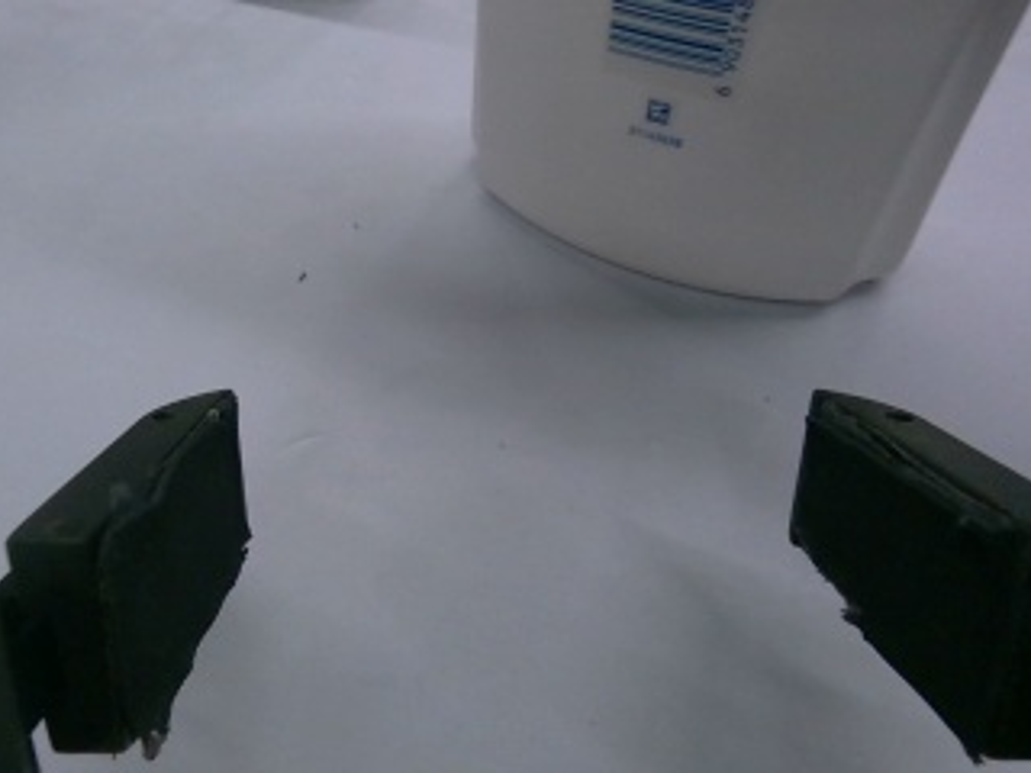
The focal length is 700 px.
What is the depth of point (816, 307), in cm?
15.1
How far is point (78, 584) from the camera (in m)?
0.06
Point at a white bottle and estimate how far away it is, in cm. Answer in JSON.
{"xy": [720, 136], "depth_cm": 12.4}
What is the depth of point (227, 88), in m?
0.21
